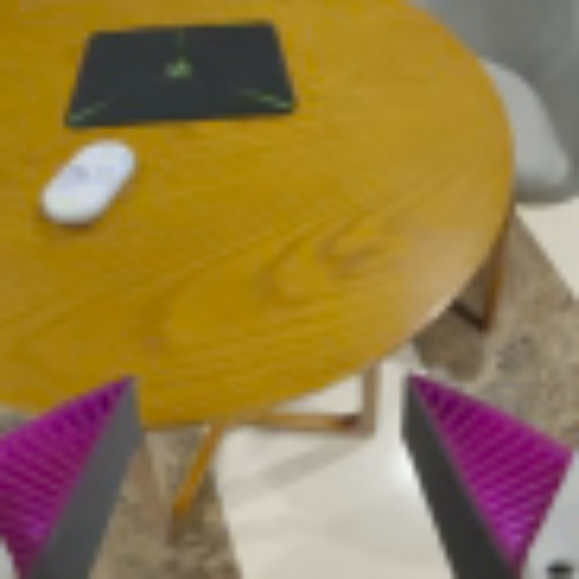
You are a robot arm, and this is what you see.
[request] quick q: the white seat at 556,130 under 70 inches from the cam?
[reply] yes
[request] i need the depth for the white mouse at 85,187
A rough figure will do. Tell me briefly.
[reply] I'd estimate 18 inches.
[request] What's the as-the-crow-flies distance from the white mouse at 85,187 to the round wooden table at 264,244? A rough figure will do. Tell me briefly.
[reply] It's about 6 inches.
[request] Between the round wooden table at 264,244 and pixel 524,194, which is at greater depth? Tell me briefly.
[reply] Pixel 524,194 is further away.
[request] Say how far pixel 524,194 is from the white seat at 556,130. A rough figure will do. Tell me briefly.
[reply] Estimated: 7 inches.
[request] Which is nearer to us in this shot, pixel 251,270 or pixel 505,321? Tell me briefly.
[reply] Looks like pixel 251,270.
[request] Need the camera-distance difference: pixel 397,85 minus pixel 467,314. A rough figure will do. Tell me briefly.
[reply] Estimated -34 inches.
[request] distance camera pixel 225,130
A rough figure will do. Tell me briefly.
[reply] Pixel 225,130 sits about 22 inches away.
